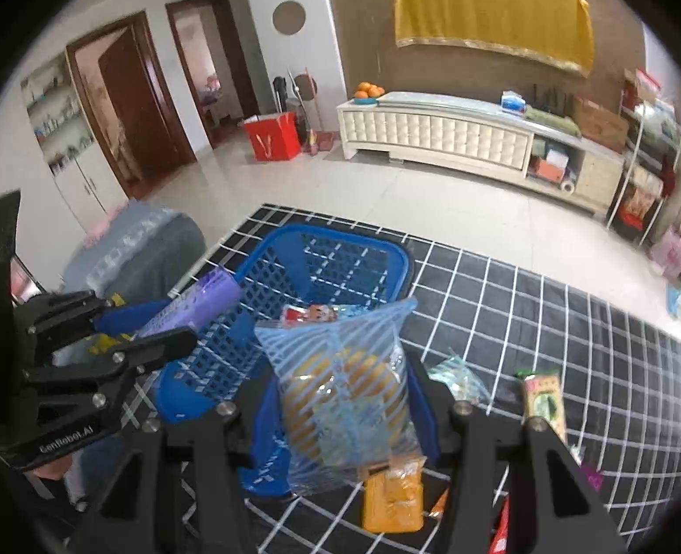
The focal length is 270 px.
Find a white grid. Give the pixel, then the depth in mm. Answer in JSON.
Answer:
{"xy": [540, 318], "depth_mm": 302}

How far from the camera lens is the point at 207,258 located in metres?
0.51

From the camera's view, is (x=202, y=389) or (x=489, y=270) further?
(x=489, y=270)

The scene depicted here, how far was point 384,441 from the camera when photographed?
0.301 ft

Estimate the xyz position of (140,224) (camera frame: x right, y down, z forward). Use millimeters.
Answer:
(-696, -188, 732)

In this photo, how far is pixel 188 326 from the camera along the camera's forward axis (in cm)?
12.7

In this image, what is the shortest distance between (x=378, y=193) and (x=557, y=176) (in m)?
1.03

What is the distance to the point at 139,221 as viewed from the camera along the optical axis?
29.70 inches

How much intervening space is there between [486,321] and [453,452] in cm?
30.9

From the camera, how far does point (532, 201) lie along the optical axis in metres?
1.14

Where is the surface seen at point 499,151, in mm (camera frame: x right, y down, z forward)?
(845, -677, 1138)

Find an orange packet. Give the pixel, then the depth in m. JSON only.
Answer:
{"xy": [391, 498], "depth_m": 0.199}

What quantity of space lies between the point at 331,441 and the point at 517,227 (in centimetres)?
128.9

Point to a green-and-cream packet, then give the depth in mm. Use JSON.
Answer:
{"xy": [547, 402], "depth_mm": 216}

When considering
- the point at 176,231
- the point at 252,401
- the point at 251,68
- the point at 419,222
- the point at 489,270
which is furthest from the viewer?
the point at 251,68

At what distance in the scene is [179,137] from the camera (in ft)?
7.40

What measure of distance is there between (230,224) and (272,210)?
96.9 cm

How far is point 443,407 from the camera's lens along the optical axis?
7.6cm

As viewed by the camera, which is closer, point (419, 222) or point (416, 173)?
point (419, 222)

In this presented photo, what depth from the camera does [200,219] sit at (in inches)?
60.82

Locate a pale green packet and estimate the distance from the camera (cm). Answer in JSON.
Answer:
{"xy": [457, 378], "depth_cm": 24.5}
